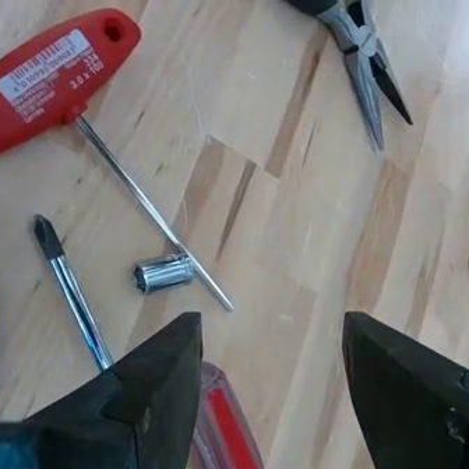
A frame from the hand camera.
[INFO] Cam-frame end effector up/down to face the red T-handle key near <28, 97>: up
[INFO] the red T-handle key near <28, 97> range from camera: 14.2 cm
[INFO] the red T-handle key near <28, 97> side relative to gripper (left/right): left
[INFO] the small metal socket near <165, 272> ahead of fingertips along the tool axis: 6.5 cm
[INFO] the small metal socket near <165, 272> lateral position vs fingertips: left 3.8 cm
